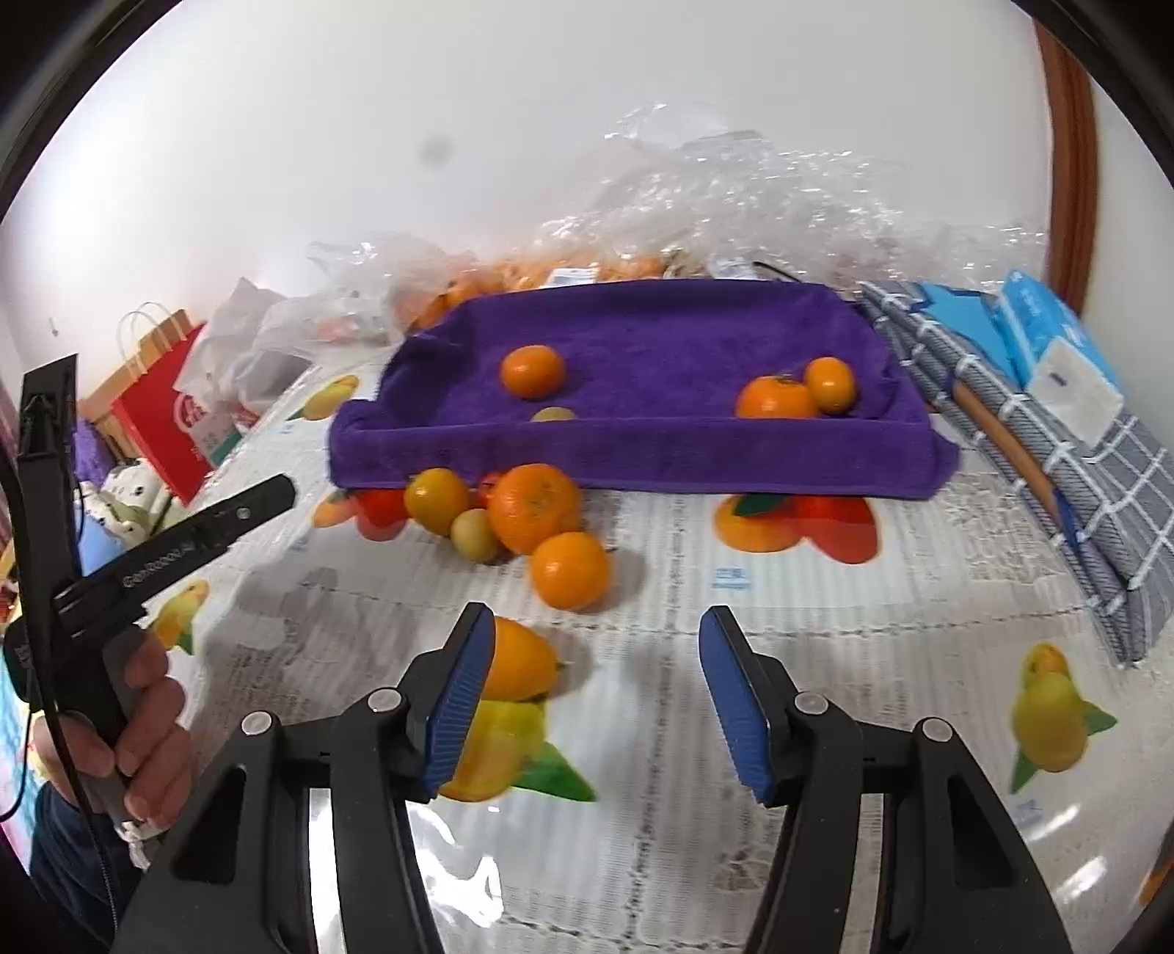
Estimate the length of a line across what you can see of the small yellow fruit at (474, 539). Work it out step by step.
Actual size ≈ 2.5 cm
Edge pixels: (464, 511), (483, 563)
Size in the image = √((483 − 464)² + (563 − 511)²) = 55 px
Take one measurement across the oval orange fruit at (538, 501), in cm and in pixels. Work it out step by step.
Actual size ≈ 4.1 cm
Edge pixels: (491, 526), (574, 483)
Size in the image = √((574 − 491)² + (526 − 483)²) = 93 px
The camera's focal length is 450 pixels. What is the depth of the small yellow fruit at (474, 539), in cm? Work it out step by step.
Distance from the camera = focal length × actual size / size in the image = 450 × 2.5 / 55 = 20.5 cm
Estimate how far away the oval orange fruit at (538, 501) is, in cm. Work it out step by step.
Distance from the camera = focal length × actual size / size in the image = 450 × 4.1 / 93 = 19.8 cm
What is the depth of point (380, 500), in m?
0.25
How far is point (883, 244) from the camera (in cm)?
34.7
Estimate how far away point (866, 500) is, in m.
0.20
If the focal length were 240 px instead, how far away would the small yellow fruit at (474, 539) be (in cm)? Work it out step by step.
Distance from the camera = focal length × actual size / size in the image = 240 × 2.5 / 55 = 10.9 cm
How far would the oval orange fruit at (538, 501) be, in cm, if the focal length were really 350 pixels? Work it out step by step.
Distance from the camera = focal length × actual size / size in the image = 350 × 4.1 / 93 = 15.4 cm
